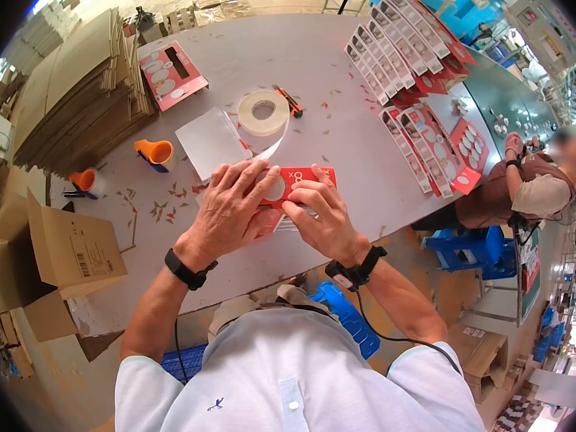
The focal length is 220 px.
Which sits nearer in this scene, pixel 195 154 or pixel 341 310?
pixel 195 154

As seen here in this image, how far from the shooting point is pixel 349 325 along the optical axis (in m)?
0.828

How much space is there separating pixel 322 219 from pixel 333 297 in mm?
901

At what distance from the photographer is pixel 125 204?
579 mm

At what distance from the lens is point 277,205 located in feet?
1.093

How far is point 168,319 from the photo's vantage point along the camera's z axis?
26.8 centimetres

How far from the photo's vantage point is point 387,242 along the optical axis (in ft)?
5.136

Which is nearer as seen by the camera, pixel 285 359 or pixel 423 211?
pixel 285 359

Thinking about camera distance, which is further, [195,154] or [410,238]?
[410,238]

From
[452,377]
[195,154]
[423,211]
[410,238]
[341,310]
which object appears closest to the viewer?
[452,377]

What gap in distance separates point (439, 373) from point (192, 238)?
0.406 metres

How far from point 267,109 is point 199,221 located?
0.542m

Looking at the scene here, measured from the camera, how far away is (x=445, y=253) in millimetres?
1416

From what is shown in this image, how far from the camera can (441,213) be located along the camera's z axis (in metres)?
1.607

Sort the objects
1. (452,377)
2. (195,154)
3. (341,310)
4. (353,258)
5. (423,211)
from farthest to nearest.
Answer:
(341,310) > (423,211) > (195,154) > (353,258) > (452,377)

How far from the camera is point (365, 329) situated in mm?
835

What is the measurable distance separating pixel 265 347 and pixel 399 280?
0.234m

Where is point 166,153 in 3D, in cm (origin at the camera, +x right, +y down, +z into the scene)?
(-37.9, -19.7, 59.7)

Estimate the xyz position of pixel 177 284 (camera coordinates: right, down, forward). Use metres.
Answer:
(-0.159, 0.097, 0.278)

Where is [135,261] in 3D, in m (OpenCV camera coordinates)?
(-0.478, 0.137, 0.561)

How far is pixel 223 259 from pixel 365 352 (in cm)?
79.0

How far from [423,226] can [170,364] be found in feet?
6.957

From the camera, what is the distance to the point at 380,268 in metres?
0.326
